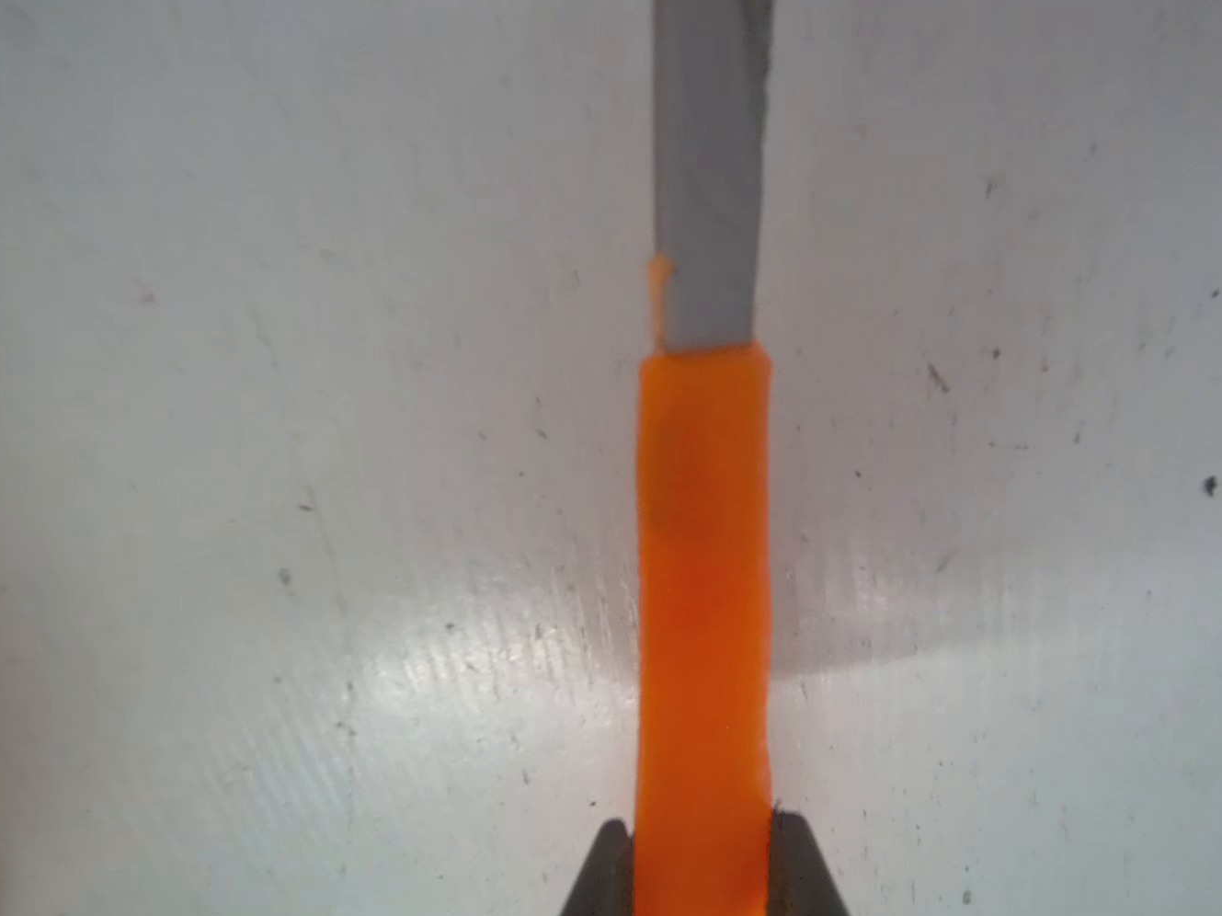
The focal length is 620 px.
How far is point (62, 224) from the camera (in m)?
0.086
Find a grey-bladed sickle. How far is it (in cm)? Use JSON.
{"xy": [693, 116], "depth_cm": 8.4}
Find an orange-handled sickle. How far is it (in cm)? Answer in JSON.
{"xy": [688, 901], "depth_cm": 8.2}
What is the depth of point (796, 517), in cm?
10.2
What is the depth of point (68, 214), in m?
0.085
